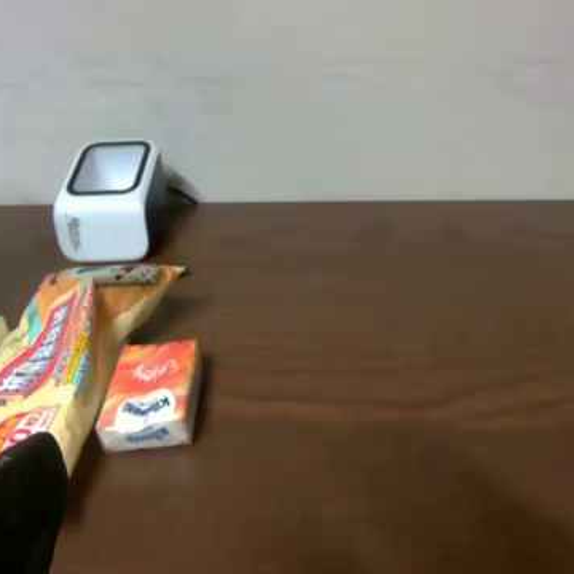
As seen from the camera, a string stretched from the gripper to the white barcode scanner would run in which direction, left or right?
left

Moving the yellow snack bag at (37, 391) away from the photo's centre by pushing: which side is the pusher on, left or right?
right

